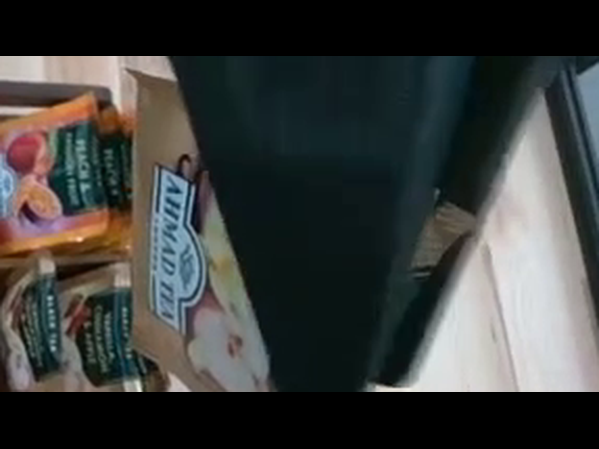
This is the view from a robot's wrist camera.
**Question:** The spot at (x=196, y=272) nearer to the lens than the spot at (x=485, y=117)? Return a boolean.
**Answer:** False

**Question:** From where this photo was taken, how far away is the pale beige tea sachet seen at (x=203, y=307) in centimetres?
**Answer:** Maybe 13 centimetres.

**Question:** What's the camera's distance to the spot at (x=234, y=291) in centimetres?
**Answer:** Somewhere near 12 centimetres.

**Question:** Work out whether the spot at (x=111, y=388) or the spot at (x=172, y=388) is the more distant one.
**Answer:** The farther one is the spot at (x=172, y=388).

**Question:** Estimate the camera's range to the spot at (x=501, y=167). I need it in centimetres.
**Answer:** Around 11 centimetres.

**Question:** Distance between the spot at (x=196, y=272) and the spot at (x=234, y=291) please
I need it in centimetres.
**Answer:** Roughly 1 centimetre in a straight line.

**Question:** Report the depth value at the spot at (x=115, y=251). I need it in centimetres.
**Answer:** Roughly 32 centimetres.

